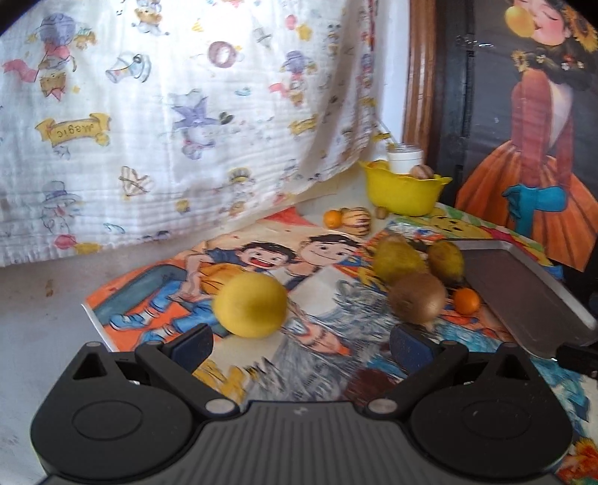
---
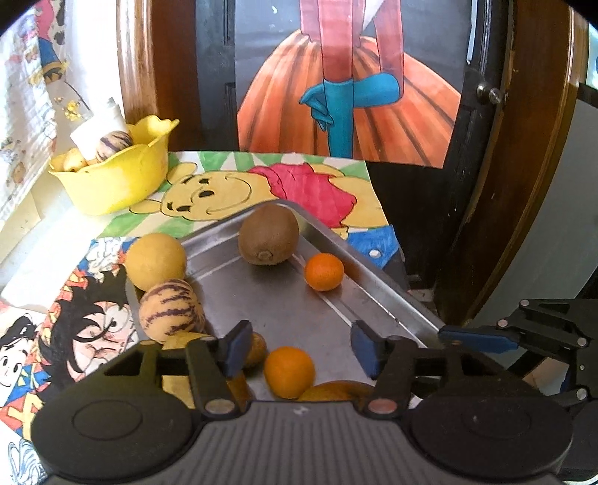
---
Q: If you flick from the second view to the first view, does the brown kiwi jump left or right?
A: Right.
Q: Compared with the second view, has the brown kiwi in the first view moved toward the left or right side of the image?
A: Right.
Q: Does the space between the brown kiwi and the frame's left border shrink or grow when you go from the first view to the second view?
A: Shrink.
